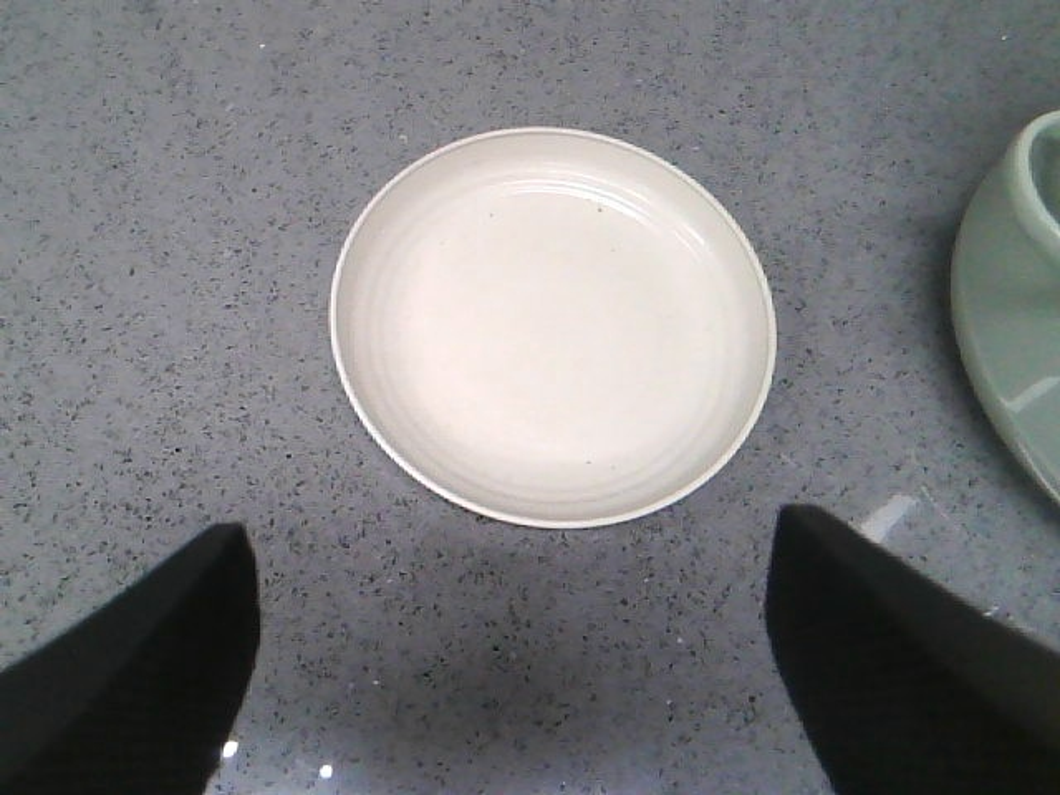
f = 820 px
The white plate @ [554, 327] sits 0.38 m from the camera.
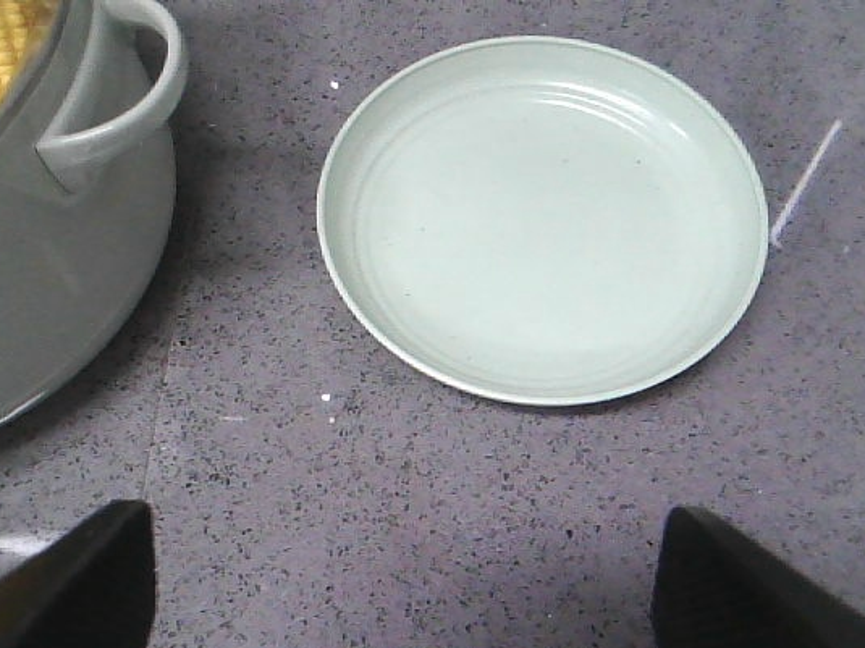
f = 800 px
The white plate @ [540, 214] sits 0.38 m from the camera.
